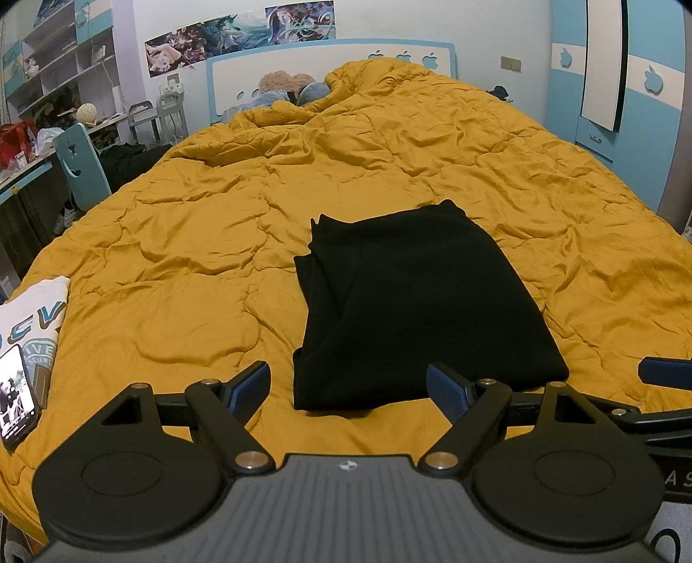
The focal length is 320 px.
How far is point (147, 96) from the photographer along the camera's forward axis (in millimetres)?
1683

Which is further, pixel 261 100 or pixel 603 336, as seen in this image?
pixel 261 100

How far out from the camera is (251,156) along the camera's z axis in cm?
87.8

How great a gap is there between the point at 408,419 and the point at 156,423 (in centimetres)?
20.7

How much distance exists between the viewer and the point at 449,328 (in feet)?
0.985

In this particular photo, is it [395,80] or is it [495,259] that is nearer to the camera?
[495,259]

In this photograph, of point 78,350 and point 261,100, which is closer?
point 78,350

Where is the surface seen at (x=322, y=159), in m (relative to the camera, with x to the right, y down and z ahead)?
(-0.067, -0.349, 0.833)

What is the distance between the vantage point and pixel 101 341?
1.058 ft

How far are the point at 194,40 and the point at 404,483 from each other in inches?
95.79

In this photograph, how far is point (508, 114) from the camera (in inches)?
29.62

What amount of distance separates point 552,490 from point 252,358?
298 millimetres

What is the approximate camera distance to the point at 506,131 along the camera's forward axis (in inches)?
28.06

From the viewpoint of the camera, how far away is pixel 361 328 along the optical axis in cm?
29.7

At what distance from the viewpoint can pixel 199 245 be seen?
0.508 m

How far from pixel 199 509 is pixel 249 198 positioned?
672mm

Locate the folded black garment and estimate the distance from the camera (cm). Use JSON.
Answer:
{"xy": [415, 312], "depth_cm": 31.9}

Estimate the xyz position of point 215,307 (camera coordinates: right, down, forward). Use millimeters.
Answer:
(-163, 24, 377)
